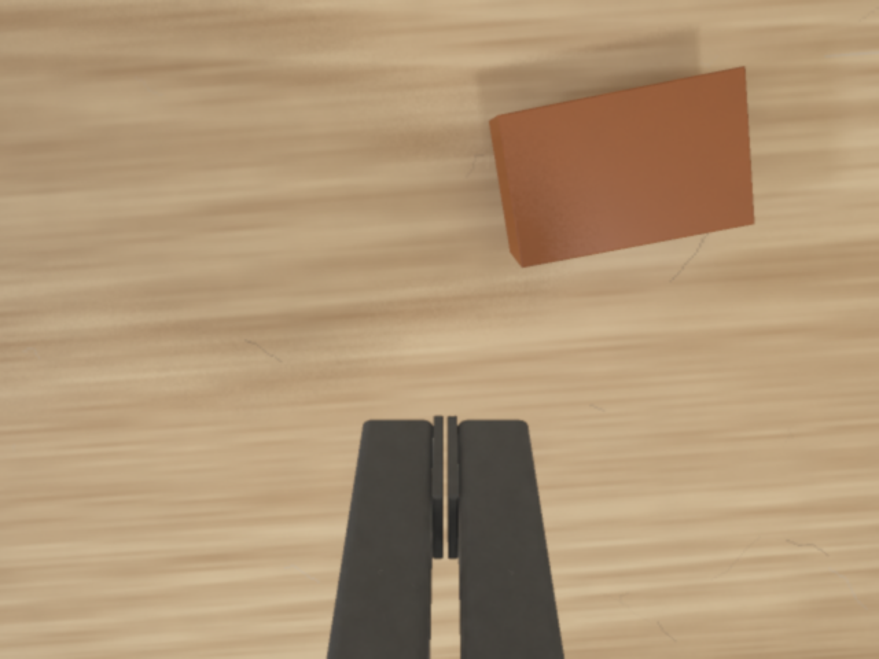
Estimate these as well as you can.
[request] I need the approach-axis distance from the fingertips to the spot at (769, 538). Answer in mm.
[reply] 45 mm
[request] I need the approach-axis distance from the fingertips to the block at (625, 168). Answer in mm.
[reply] 56 mm
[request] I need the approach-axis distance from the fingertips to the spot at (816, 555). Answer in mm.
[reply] 43 mm
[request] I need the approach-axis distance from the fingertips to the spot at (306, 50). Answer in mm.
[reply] 91 mm
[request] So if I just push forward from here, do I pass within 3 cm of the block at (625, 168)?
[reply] no
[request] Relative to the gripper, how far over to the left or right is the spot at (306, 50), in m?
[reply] left by 0.037 m
